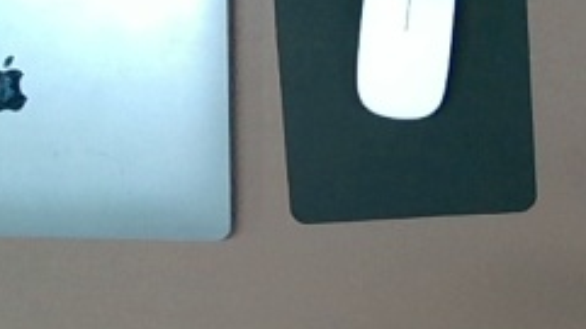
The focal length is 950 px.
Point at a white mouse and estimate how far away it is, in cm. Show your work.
Pixel: (407, 30)
Edge pixels: (357, 26), (457, 33)
Size in pixels = √((457 − 357)² + (33 − 26)²) = 100 px
Real size ≈ 6.3 cm
Distance from the camera = focal length × real size ÷ size in pixels = 950 × 6.3 ÷ 100 = 59.9 cm
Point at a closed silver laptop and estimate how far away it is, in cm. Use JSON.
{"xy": [8, 76], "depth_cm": 62.4}
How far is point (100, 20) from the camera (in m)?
0.616
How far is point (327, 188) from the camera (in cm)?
63.1
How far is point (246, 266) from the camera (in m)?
0.640
